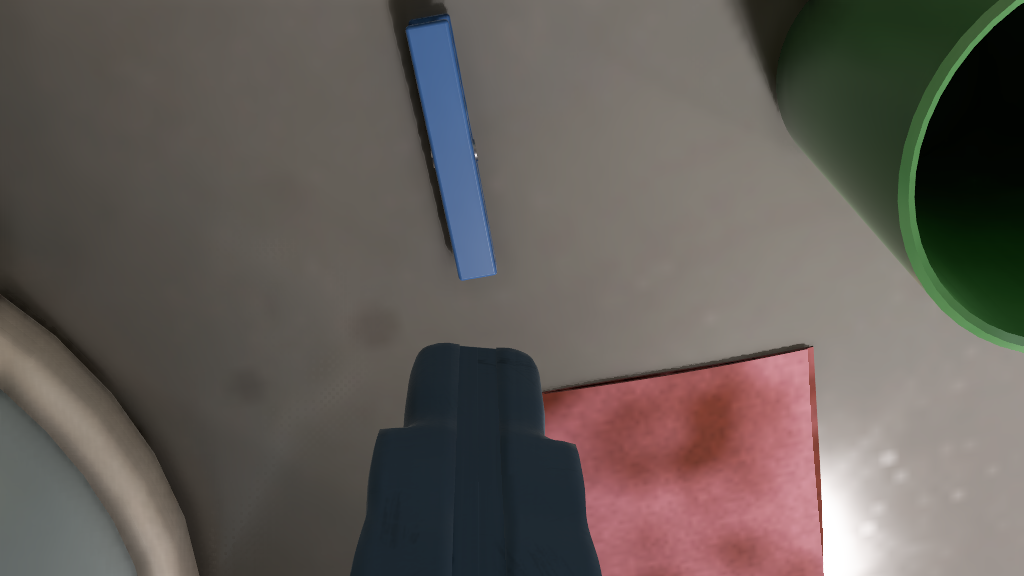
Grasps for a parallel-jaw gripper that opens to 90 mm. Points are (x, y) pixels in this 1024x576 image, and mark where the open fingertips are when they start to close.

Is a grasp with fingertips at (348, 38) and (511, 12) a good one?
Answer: Yes

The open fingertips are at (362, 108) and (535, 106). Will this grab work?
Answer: Yes

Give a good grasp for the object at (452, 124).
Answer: [[392, 160], [516, 139]]

